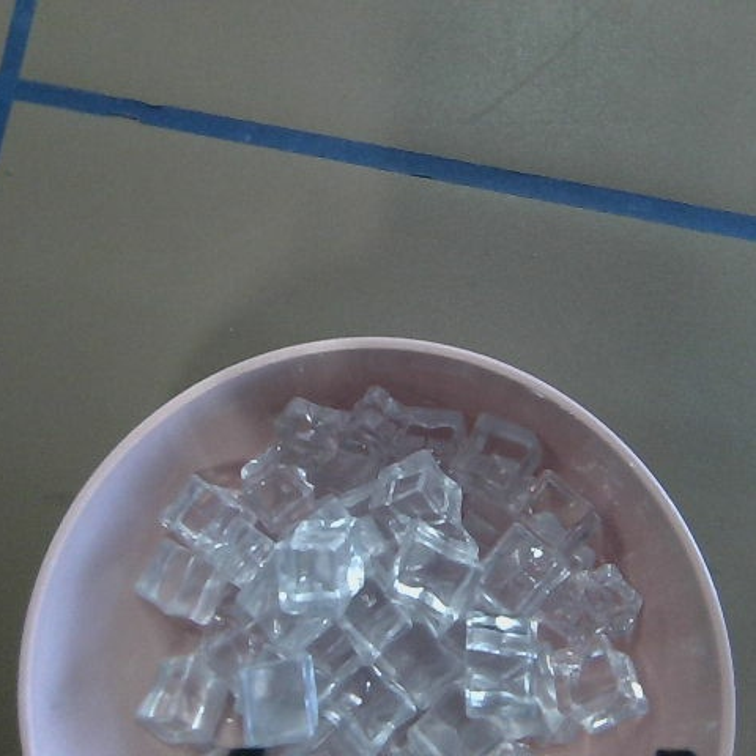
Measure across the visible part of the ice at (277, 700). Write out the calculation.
Actual span ≈ 2.3 cm
Edge pixels: (243, 705), (315, 696)
Apparent span = √((315 - 243)² + (705 - 696)²) = 73 px
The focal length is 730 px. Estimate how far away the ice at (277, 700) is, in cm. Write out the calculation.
Depth = focal length × actual span / apparent span = 730 × 2.3 / 73 = 23.0 cm
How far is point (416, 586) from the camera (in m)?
0.24
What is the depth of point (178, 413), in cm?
21.6
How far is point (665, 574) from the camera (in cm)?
22.2
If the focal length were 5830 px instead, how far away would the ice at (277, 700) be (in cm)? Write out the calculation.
Depth = focal length × actual span / apparent span = 5830 × 2.3 / 73 = 183.7 cm
